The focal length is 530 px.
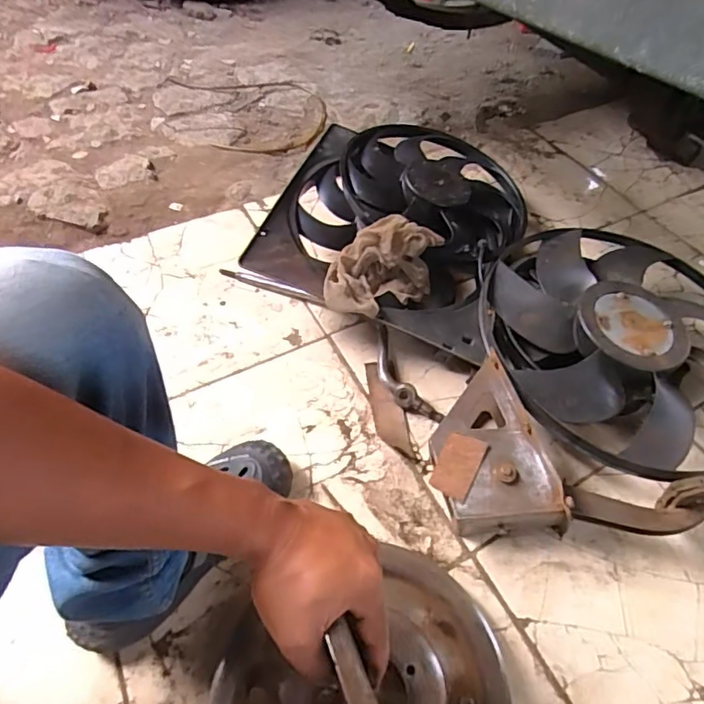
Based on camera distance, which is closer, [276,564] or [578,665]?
[276,564]

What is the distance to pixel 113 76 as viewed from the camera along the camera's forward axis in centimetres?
128.2

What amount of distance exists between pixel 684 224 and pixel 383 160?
641mm

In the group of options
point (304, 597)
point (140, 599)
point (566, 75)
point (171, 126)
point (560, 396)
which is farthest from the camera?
point (566, 75)

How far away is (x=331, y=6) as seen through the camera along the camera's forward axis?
155.3 centimetres

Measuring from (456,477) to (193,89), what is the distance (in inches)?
44.72

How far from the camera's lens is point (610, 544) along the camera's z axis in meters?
0.702

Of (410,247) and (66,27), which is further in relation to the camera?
(66,27)

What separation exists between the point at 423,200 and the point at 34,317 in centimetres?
71.4

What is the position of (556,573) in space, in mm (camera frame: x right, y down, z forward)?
(257, 271, 683)

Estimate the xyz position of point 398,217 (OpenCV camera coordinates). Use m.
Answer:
(0.079, -0.226, 0.863)

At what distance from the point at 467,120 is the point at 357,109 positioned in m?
0.280

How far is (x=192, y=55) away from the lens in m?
1.375

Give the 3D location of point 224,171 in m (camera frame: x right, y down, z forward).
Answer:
(-0.273, -0.393, 1.132)

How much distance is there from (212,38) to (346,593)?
1.548 metres

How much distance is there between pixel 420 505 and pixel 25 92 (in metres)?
1.268

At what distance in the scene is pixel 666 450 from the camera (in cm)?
67.8

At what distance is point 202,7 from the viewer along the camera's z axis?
4.870ft

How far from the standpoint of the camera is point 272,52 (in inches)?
56.14

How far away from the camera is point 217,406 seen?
81.7 cm

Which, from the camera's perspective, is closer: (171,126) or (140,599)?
(140,599)

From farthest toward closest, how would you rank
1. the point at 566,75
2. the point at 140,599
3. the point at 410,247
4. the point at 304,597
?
the point at 566,75 → the point at 410,247 → the point at 140,599 → the point at 304,597

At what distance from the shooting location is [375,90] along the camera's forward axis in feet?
4.343
